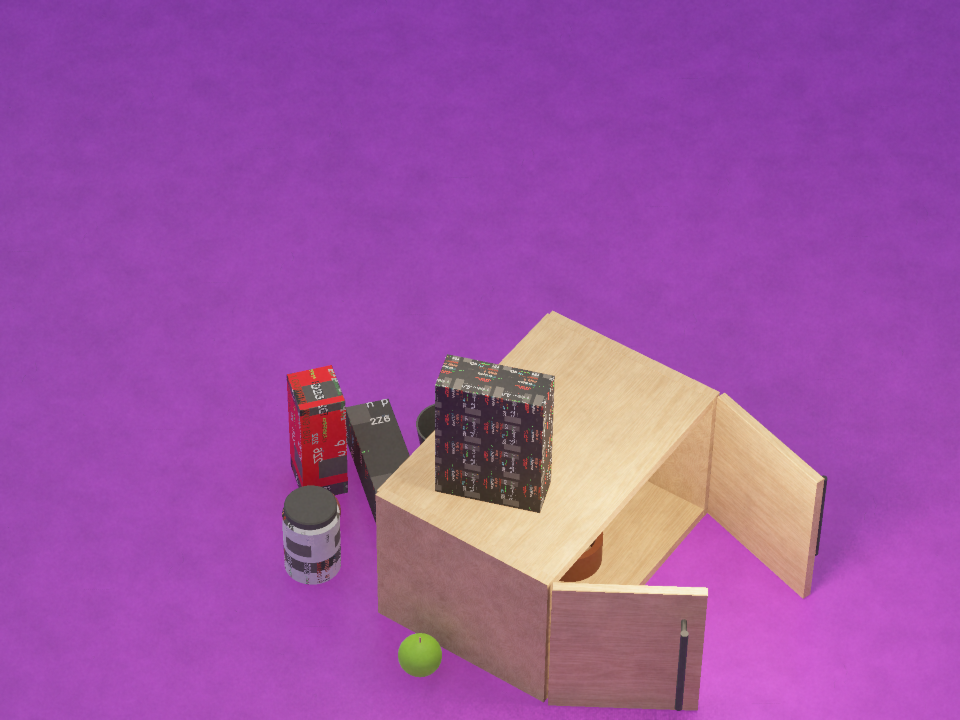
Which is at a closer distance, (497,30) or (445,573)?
(445,573)

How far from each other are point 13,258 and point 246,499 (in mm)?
641

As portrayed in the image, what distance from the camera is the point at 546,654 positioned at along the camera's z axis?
4585 millimetres

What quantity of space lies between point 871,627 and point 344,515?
0.784 meters

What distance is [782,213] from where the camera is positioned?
17.573 ft

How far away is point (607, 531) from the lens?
4857mm

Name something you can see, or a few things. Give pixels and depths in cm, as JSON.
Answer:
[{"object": "box", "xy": [318, 429], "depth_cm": 481.2}]

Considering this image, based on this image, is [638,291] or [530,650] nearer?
[530,650]

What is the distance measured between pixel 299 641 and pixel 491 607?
0.311 metres

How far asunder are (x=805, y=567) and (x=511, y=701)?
0.463 meters

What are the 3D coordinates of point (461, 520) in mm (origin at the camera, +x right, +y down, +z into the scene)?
(-25, 219, 4558)

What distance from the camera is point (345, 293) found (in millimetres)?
5220

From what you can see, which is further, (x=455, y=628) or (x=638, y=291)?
(x=638, y=291)

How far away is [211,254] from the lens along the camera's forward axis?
17.320 ft

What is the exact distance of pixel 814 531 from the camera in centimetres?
469.1

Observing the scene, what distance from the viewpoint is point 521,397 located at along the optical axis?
4428 mm

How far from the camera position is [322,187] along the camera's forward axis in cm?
539.0

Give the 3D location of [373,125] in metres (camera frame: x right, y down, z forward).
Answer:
(-0.175, -0.386, 5.496)
